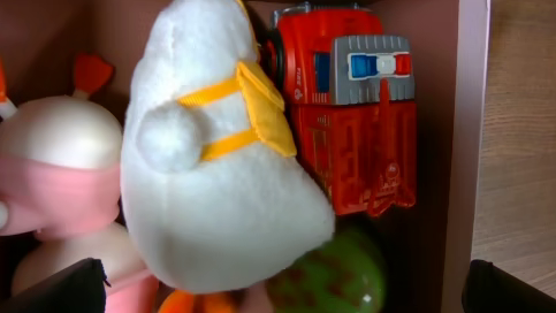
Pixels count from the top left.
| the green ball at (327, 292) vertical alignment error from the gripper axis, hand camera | down 0.067 m |
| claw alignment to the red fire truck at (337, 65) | right 0.022 m, up 0.035 m |
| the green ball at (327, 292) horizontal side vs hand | right |
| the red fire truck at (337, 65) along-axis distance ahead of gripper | 0.079 m |
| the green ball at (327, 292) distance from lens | 0.175 m |
